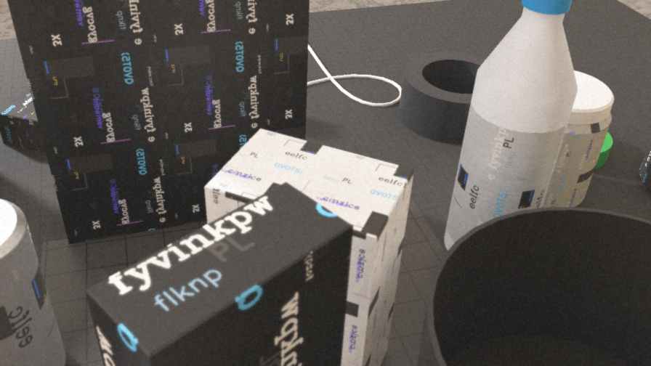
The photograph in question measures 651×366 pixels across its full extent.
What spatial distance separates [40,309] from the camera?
1.265ft

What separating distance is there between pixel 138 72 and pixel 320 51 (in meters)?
0.399

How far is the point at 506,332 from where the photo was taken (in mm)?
461

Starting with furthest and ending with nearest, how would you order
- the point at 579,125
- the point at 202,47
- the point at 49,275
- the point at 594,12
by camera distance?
1. the point at 594,12
2. the point at 579,125
3. the point at 49,275
4. the point at 202,47

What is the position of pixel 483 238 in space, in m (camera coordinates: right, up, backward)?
(0.094, -0.033, -0.391)

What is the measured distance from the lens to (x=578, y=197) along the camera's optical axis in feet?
1.896

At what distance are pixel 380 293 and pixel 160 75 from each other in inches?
8.81

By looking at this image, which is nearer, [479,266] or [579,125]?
[479,266]

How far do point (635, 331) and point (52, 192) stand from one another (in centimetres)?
47.4

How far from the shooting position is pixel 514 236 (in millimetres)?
406

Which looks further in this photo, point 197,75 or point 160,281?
point 197,75

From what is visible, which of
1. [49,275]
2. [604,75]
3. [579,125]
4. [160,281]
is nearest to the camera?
[160,281]

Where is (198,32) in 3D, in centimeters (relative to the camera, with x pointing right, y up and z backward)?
(-8.7, 10.4, -45.6)

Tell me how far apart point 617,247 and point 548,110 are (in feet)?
0.319

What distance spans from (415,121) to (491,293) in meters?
0.280

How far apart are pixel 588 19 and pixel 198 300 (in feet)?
2.912

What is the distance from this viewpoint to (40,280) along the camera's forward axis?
1.260 ft

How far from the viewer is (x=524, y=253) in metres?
0.418

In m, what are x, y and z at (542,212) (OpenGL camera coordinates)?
(0.131, -0.018, -0.400)

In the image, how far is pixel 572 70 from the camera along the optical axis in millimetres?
439

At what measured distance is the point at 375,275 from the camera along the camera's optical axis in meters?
0.338

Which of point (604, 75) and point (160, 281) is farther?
point (604, 75)

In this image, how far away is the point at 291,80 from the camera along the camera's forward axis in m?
0.501
